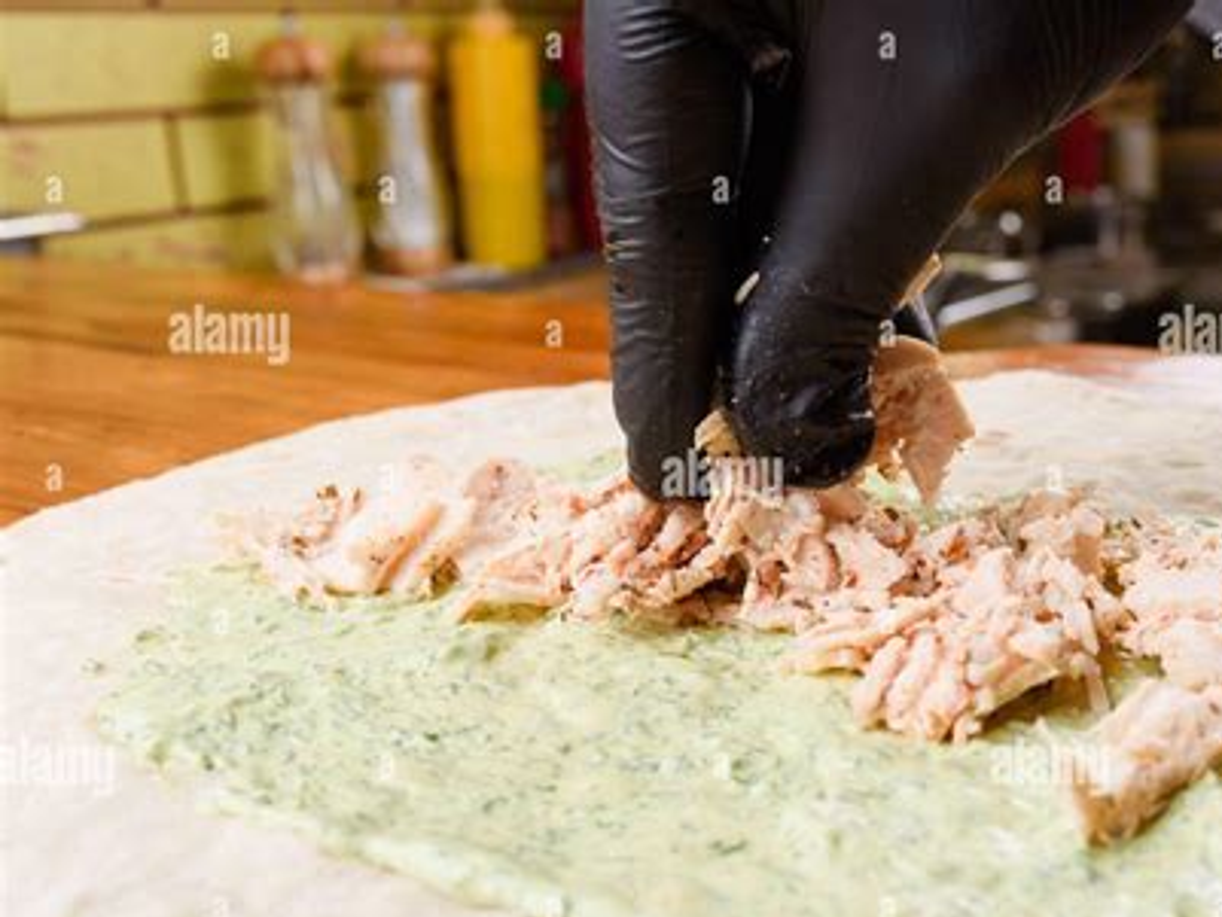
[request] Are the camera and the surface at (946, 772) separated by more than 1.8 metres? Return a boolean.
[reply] false
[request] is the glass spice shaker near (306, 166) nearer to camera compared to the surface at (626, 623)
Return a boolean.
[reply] false
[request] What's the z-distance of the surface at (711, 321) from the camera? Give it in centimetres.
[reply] 112.9 centimetres
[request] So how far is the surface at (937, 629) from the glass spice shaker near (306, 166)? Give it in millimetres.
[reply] 939 millimetres
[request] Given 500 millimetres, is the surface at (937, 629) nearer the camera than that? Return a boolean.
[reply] false
